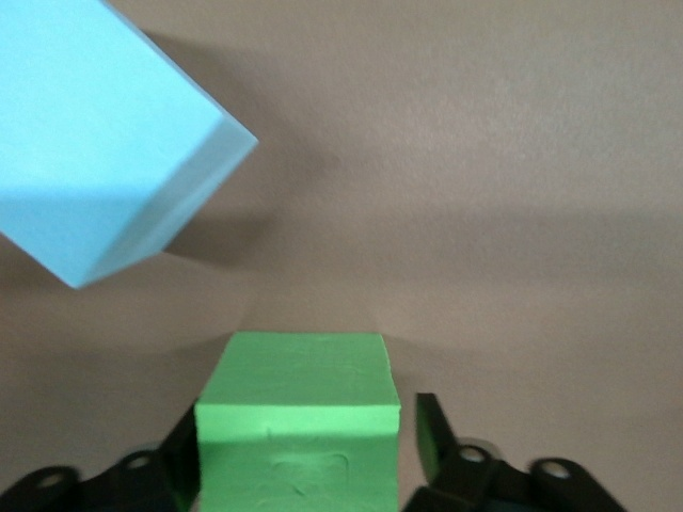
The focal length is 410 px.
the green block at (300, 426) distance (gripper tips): 4.8 centimeters
